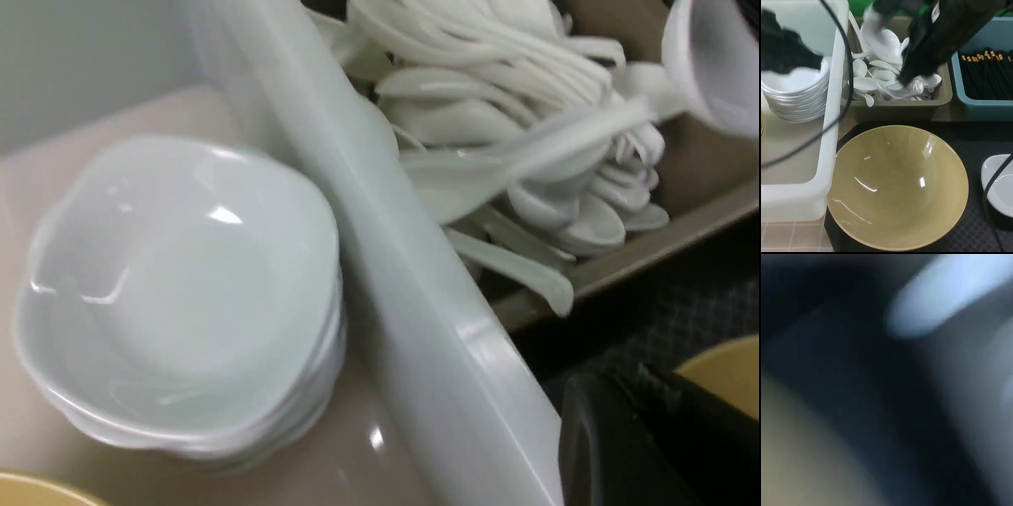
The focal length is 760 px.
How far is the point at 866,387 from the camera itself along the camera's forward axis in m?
0.294

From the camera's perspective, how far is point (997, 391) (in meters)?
0.271

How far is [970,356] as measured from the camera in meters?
0.275

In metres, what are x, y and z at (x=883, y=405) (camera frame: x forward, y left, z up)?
(0.293, 0.001, -0.010)

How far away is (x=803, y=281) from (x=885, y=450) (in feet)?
0.238

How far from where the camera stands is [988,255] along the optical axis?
10.33 inches

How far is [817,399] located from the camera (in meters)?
0.292

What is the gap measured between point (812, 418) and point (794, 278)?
0.177 feet

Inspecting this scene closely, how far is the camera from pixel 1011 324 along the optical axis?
263mm

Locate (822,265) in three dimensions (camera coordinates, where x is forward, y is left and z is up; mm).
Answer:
(295, 25, 44)

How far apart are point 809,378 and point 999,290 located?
0.263 feet

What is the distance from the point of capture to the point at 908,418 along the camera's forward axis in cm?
29.2

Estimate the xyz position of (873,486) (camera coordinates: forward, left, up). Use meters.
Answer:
(0.289, 0.005, -0.041)

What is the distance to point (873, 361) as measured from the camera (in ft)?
0.966

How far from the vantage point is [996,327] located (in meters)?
0.267

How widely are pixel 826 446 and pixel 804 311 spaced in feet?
0.173
